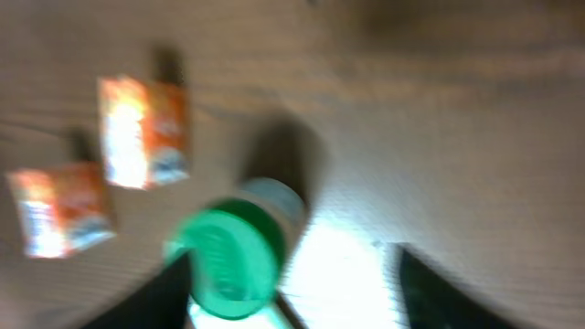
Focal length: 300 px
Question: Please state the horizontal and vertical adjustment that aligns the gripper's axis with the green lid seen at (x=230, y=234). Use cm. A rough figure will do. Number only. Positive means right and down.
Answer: (-3, 3)

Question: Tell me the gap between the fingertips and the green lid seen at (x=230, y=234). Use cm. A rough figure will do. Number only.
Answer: 7

